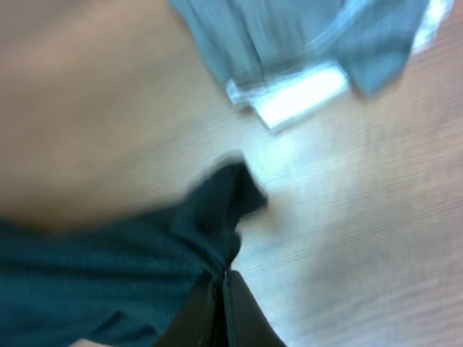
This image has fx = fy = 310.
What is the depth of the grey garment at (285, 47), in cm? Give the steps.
Actual size: about 22.9 cm
Edge pixels: (198, 47), (411, 47)
Size in the image = 411 - 198 = 213 px
Depth = focal length * actual size / size in the image = 310 * 22.9 / 213 = 33.3 cm
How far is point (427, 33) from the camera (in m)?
0.374
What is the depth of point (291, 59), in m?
0.336
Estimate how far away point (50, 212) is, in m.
0.481
